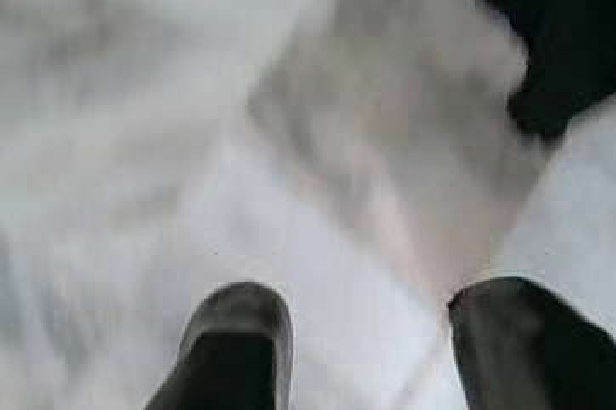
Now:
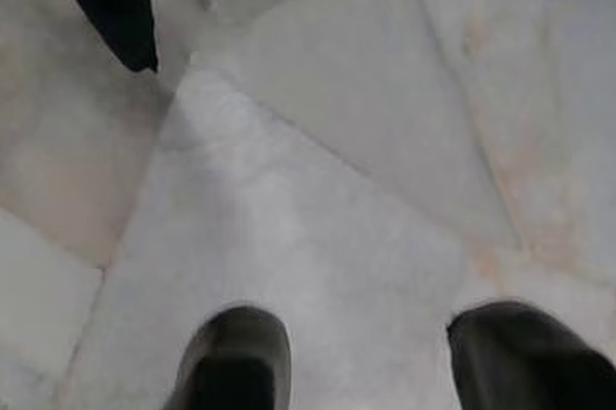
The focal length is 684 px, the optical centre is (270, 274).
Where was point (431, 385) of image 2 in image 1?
out of view
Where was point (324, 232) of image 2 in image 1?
out of view
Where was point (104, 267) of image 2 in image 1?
[448, 320]
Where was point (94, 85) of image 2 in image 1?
[466, 144]
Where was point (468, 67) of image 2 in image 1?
out of view
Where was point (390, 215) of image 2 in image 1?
out of view
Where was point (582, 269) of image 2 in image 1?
out of view
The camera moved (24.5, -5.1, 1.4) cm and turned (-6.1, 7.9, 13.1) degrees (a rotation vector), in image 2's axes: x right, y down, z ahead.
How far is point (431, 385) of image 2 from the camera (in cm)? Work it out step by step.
Match in image 1: out of view, so can't triangulate
Depth by eye ≈ 66.3 cm
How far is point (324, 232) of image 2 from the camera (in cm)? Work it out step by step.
Match in image 1: out of view, so can't triangulate
Depth by eye ≈ 68.1 cm
